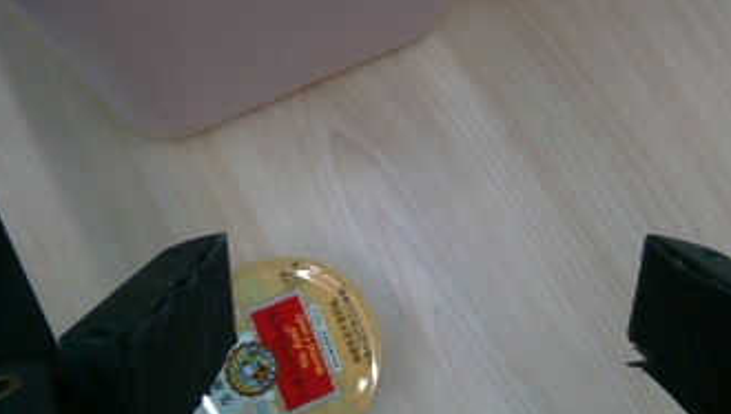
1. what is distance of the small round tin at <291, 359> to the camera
6.6 in
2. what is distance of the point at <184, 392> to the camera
3.0 in
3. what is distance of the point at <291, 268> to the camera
6.9 in
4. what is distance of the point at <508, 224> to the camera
8.3 in
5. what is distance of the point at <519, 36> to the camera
9.3 in
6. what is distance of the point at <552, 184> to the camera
8.5 in
